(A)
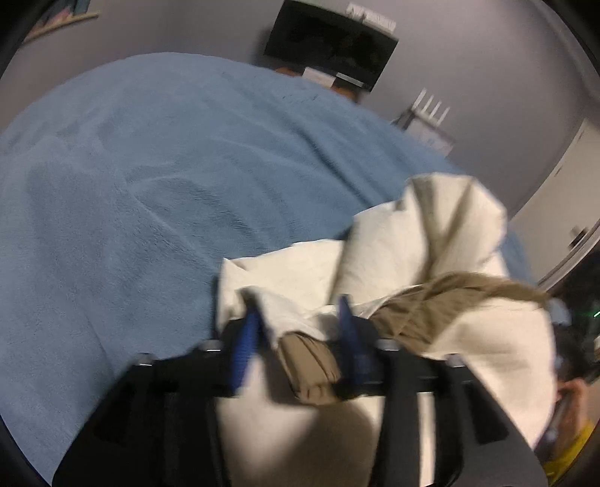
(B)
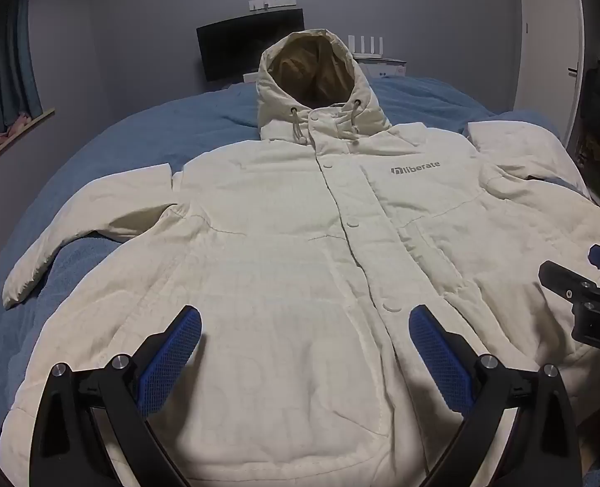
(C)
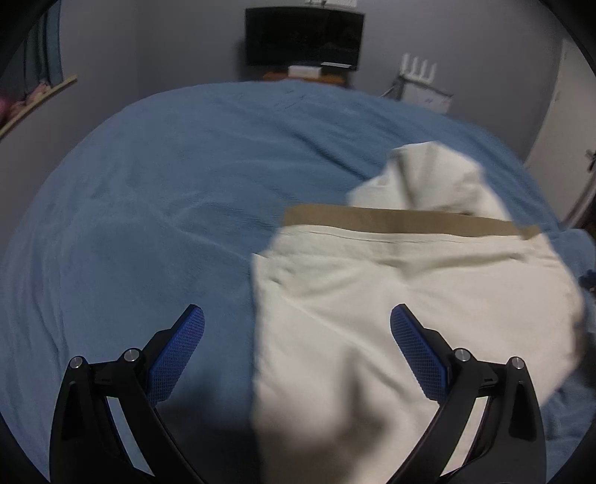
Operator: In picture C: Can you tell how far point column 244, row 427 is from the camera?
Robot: Approximately 13.6 cm
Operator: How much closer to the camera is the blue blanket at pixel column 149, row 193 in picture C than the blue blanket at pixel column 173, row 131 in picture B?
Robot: 31.9 cm
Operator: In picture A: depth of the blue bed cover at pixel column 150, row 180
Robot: Approximately 18.2 cm
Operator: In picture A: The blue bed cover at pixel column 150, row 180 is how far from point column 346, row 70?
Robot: Approximately 140.3 cm
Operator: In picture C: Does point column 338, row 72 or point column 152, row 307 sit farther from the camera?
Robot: Point column 338, row 72
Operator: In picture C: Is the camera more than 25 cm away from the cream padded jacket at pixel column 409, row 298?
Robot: No
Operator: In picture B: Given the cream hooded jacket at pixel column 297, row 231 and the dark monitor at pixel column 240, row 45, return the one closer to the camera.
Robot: The cream hooded jacket
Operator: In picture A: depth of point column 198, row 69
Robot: Approximately 41.7 cm
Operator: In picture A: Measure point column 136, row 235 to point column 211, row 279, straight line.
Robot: Approximately 7.3 cm
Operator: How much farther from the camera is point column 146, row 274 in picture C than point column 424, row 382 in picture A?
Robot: 14.5 cm
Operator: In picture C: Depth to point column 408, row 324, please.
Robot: Approximately 8.7 cm
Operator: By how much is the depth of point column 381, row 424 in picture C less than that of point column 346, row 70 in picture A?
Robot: 94.9 cm
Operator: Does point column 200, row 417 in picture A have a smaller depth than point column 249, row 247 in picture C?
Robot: Yes
